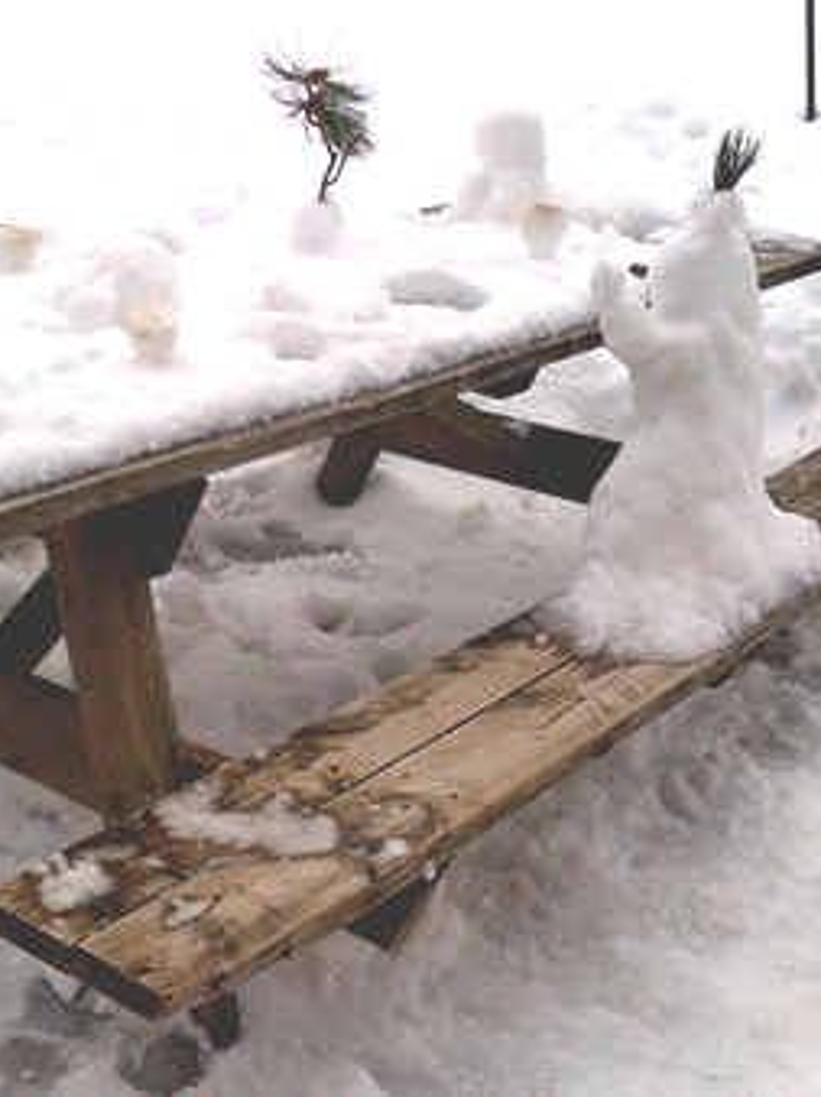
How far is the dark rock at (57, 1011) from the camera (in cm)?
246.9
